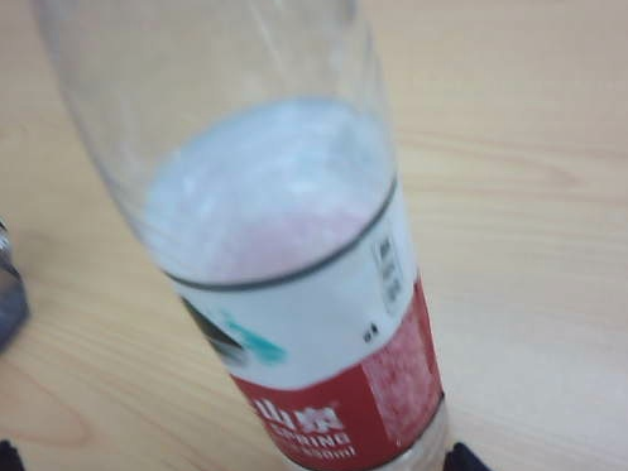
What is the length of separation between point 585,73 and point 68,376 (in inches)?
13.03

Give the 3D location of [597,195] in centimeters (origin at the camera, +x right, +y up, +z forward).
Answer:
(13.3, 1.9, 27.8)

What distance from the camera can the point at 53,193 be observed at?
1.338ft

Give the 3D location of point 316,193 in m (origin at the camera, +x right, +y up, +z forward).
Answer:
(0.000, 0.008, 0.107)

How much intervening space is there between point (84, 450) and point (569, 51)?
0.351 metres

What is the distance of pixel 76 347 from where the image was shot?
295mm

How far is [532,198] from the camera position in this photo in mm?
287

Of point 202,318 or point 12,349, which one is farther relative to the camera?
point 12,349

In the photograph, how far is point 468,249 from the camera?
0.902 ft

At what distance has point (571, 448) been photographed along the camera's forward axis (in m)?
0.201

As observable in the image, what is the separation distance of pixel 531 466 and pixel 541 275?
8.5cm

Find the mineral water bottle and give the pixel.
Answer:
(295,307)

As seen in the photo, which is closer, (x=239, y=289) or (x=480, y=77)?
(x=239, y=289)

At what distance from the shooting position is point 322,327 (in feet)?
0.411

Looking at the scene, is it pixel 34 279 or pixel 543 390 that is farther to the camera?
pixel 34 279

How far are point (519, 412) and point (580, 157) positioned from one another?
14.6cm

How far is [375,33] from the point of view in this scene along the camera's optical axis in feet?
1.469

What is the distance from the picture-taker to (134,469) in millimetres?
238
